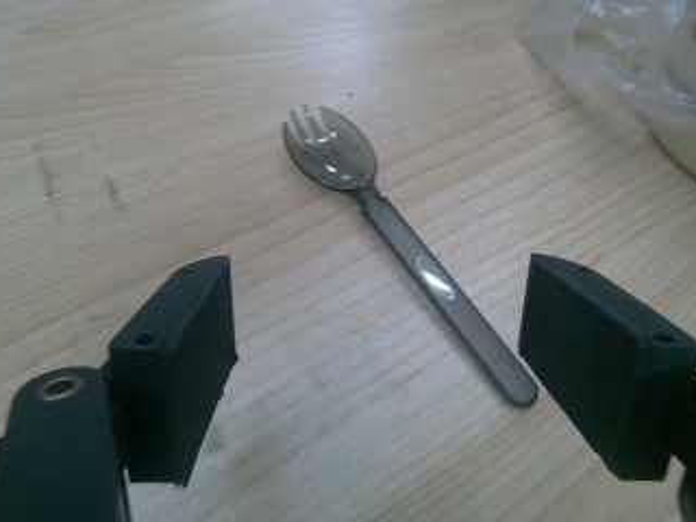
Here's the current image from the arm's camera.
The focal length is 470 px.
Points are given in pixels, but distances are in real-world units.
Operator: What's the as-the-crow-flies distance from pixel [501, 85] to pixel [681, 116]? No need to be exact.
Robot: 3 inches
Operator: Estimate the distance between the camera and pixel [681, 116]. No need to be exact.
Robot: 7 inches
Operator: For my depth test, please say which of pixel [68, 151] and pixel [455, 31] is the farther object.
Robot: Pixel [455, 31]
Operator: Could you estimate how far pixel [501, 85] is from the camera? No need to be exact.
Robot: 9 inches
